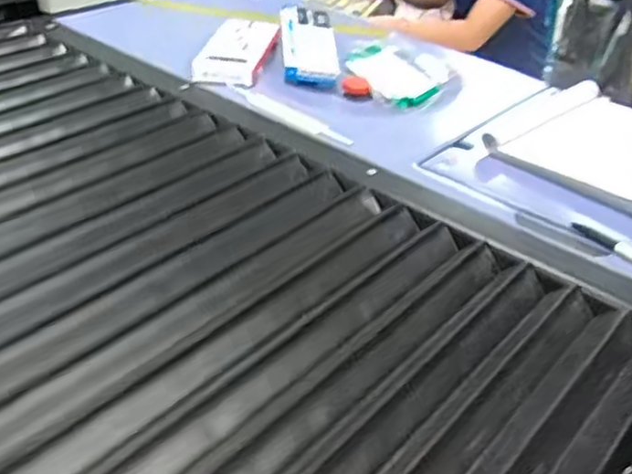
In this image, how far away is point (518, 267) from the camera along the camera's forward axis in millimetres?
580

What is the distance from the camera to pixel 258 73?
2.807 ft

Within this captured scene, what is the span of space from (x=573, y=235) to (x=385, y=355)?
0.227 meters

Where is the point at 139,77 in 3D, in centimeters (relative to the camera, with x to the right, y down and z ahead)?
(-21.1, -19.1, 85.1)

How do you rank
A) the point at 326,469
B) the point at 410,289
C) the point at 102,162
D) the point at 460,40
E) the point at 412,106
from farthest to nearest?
the point at 460,40
the point at 412,106
the point at 102,162
the point at 410,289
the point at 326,469

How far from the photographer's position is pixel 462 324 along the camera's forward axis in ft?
1.733

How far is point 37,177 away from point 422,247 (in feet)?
1.187

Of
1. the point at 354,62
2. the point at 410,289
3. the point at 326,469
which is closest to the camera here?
the point at 326,469

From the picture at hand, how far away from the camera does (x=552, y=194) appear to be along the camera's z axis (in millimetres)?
653

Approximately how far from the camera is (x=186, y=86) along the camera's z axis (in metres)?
0.823

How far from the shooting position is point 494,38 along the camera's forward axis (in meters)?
1.668

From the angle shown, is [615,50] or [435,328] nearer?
[435,328]

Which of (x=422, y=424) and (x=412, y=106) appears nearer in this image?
(x=422, y=424)

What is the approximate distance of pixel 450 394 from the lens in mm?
473

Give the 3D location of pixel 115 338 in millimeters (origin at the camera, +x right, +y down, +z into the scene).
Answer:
(-140, 71, 505)

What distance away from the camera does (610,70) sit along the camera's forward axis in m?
2.224

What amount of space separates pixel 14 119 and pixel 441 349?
53.2cm

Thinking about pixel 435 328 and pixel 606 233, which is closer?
pixel 435 328

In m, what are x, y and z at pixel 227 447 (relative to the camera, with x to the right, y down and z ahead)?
(-0.054, 0.129, 0.439)

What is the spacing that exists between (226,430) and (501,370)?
0.651ft

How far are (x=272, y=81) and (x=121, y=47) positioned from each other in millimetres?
218

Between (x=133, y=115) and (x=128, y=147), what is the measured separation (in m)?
0.059

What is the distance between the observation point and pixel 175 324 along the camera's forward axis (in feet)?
1.693
